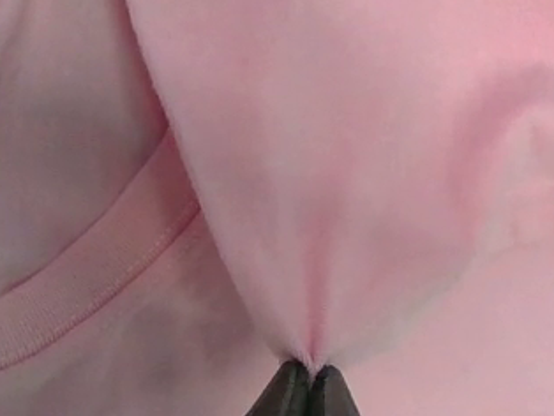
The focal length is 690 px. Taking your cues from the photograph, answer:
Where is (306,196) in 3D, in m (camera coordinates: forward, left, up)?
(0.161, -0.007, 0.002)

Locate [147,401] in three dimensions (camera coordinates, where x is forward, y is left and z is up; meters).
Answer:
(0.186, 0.035, -0.052)

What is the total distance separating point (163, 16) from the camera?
0.506 feet

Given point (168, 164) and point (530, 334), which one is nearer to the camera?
point (168, 164)

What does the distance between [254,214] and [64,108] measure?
45 millimetres

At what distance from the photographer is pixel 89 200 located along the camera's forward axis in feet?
0.519

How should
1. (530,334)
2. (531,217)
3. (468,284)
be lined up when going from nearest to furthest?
1. (531,217)
2. (468,284)
3. (530,334)

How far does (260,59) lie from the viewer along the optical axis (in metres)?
0.160

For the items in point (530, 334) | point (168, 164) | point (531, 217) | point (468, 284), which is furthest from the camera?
point (530, 334)

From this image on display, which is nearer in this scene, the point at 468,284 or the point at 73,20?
the point at 73,20

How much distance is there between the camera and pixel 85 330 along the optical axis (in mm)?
165

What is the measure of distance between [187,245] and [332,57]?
5.7 centimetres

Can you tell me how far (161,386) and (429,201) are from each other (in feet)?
0.286

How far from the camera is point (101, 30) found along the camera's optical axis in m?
0.149

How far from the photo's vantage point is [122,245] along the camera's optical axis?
6.43 inches

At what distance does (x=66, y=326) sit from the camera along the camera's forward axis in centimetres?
16.2

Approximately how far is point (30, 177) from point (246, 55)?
5.3cm

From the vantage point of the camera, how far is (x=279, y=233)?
15.6cm

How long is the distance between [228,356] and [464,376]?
0.328 feet

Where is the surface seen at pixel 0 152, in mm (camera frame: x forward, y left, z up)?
(146, 55, 11)

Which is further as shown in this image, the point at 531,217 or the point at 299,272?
the point at 531,217

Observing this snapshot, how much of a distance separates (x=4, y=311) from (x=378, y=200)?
89mm

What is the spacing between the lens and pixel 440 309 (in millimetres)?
226
